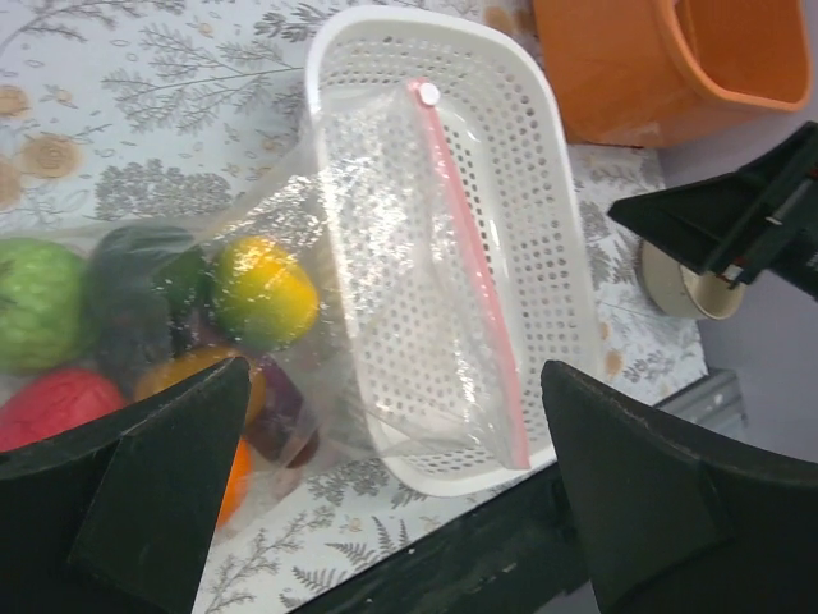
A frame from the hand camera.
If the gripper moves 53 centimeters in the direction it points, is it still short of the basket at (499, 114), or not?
no

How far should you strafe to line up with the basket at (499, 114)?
Should be 9.3 centimeters to the right.

